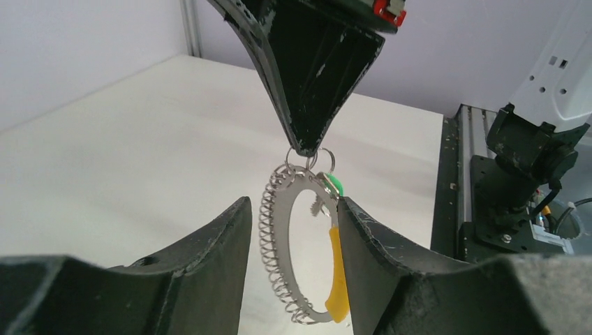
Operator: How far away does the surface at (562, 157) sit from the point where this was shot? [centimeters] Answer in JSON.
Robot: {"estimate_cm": 33.1}
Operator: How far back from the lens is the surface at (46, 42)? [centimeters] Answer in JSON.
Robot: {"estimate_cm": 53.3}
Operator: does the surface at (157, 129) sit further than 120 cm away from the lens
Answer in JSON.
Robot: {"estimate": false}
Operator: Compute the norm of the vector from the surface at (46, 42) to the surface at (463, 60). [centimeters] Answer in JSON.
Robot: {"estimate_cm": 80.6}
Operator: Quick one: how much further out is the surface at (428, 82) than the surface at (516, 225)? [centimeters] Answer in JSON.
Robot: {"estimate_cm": 29.2}
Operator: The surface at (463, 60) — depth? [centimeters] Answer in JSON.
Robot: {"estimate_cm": 63.1}
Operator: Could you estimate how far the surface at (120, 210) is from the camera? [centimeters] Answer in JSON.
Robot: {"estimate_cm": 39.2}
